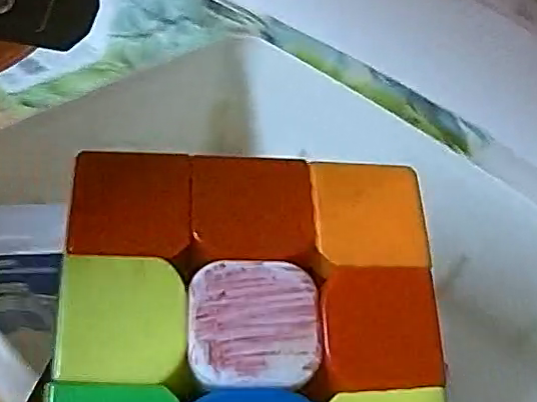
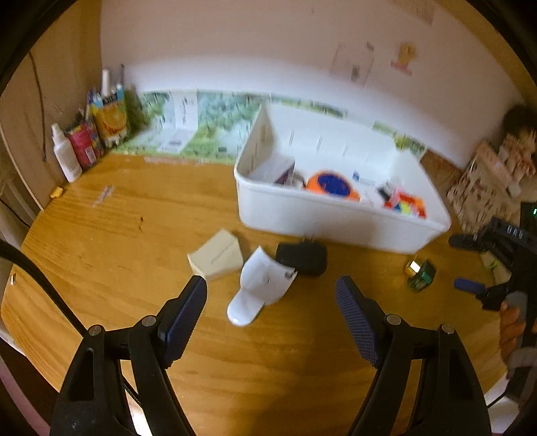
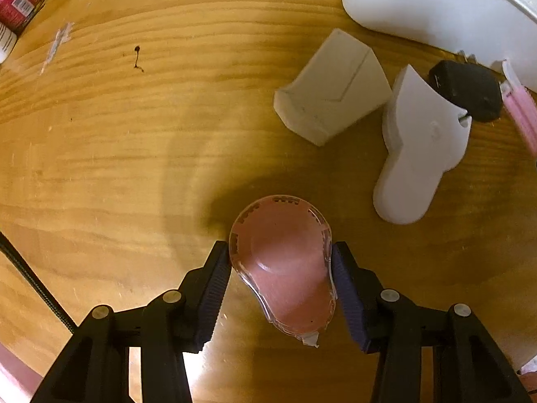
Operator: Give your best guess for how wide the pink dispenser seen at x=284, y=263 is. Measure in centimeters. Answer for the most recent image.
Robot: 4.0
